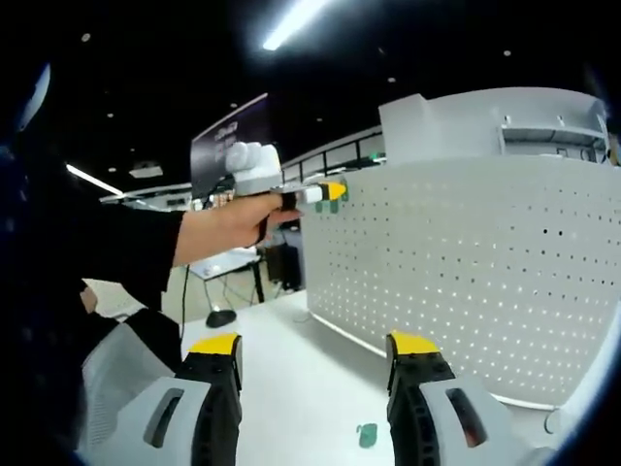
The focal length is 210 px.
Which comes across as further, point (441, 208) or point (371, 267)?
point (371, 267)

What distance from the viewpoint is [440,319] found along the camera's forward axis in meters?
0.262

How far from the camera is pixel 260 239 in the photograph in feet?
1.014

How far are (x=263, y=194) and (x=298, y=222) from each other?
8.721ft

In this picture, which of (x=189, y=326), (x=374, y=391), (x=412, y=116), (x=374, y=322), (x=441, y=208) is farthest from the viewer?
(x=412, y=116)

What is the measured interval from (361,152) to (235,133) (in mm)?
3751

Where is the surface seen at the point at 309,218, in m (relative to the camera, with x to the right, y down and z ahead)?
(-0.012, -0.052, 0.508)

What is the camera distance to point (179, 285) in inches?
118.57

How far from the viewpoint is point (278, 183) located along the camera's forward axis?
0.908 feet

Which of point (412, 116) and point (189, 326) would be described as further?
point (412, 116)

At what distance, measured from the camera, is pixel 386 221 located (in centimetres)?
32.8

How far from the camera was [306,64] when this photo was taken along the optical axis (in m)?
1.674

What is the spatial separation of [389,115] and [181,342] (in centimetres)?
330.4

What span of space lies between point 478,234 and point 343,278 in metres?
0.295

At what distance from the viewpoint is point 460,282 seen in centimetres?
23.3

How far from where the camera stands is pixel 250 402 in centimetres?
26.0

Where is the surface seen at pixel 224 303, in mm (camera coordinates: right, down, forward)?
(-1153, 821, 2389)

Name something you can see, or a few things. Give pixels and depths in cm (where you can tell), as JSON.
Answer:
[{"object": "white perforated mounting plate", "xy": [466, 272], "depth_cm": 22.4}, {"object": "dark screen", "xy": [229, 142]}, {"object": "white table", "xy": [291, 389], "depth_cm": 29.7}, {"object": "mounted green hooks", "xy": [319, 206]}, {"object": "loose green hook", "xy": [367, 435]}]
